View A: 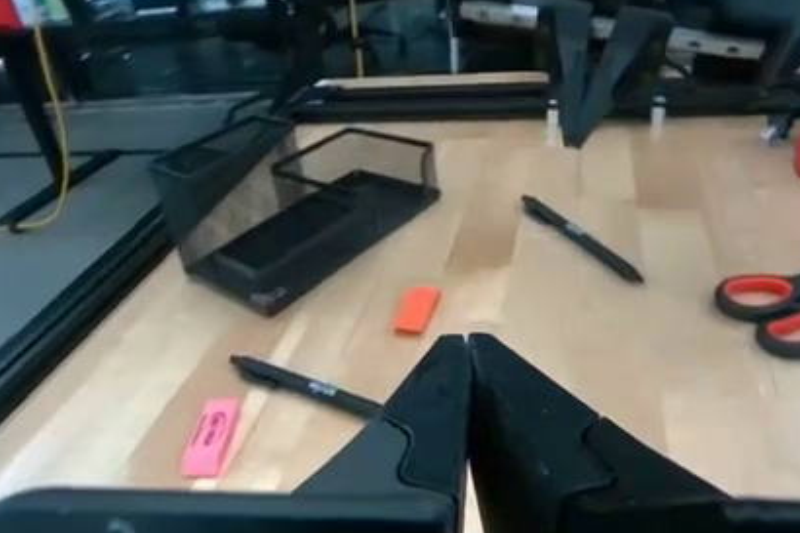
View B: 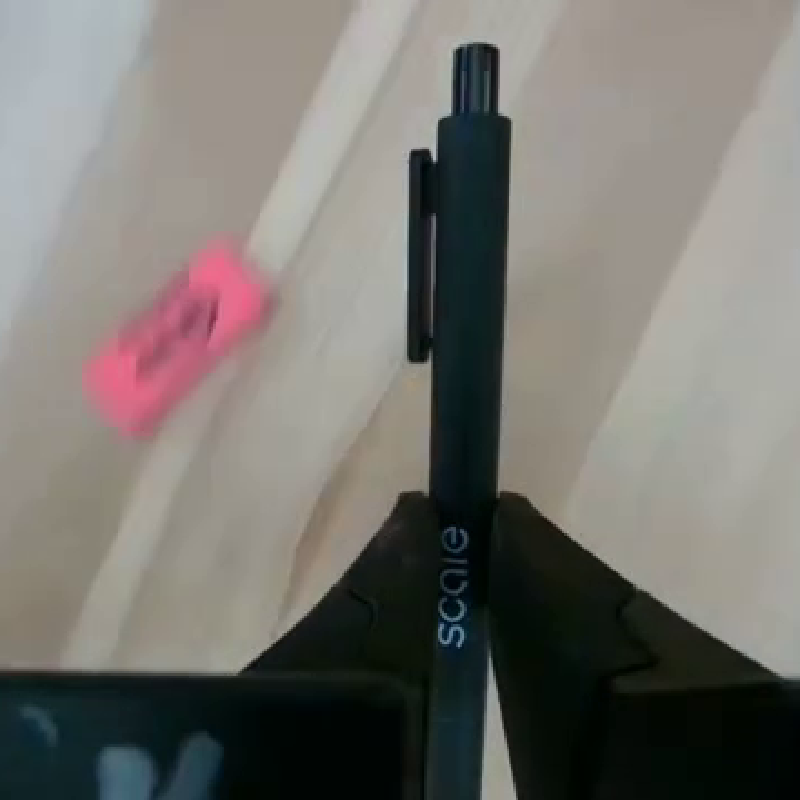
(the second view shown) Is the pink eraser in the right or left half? left
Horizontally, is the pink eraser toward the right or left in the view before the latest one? left
